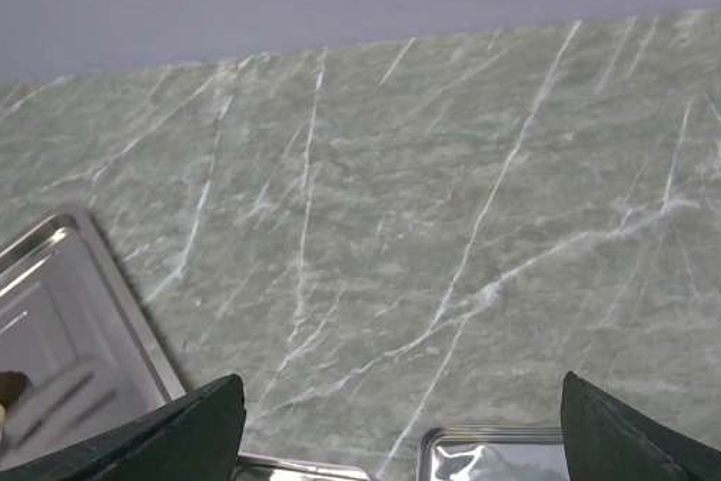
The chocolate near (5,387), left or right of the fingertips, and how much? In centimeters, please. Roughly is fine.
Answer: left: 32 cm
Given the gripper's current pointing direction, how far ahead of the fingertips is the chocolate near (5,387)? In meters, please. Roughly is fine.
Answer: 0.16 m
